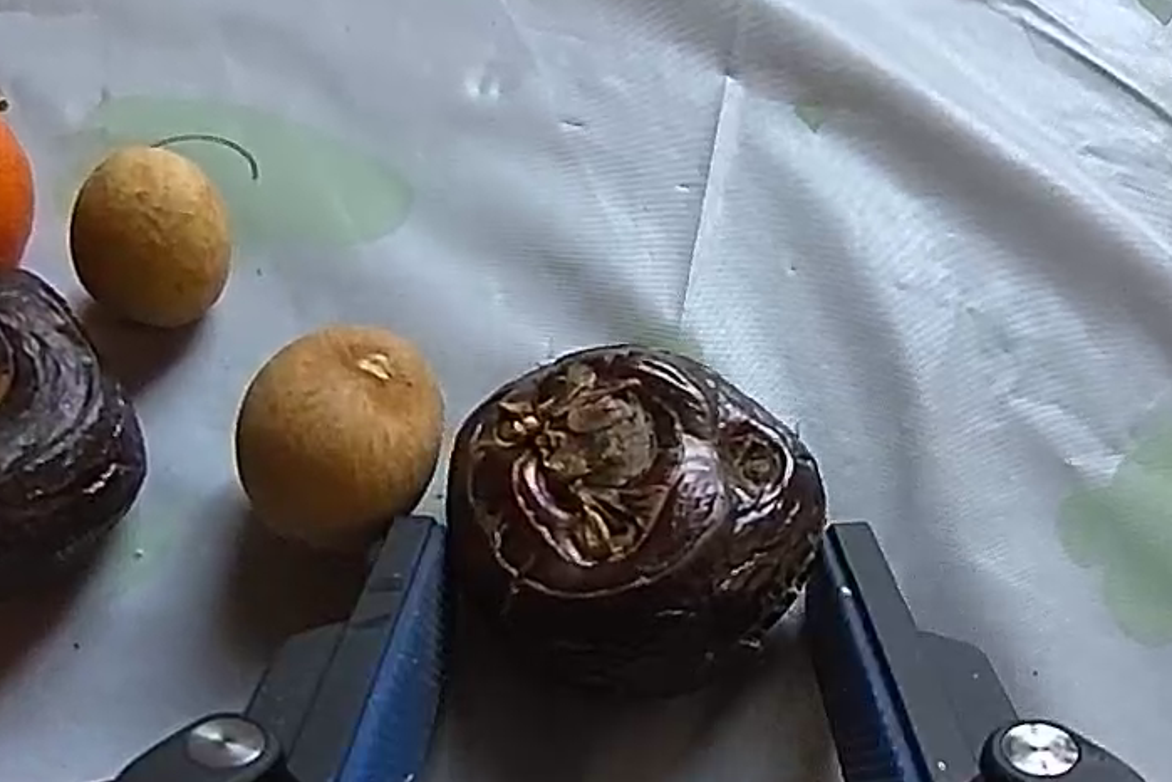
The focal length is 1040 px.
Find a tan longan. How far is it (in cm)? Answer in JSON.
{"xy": [339, 437], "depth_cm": 11.3}
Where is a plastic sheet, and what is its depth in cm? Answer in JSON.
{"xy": [973, 51], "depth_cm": 19.4}
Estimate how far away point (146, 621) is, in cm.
11.4
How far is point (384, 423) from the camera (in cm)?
11.6
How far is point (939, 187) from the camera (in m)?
0.169
